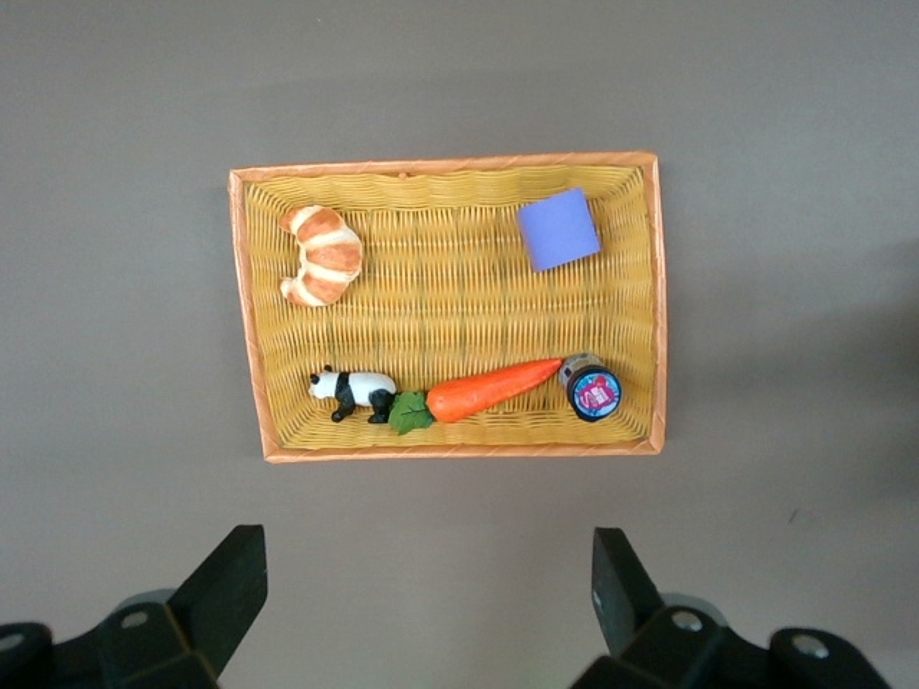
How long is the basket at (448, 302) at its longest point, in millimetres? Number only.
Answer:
397
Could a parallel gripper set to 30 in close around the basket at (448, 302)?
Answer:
Yes.
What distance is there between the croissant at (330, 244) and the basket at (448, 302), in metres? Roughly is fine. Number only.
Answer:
0.13
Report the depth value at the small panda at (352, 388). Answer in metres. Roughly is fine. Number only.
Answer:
0.57
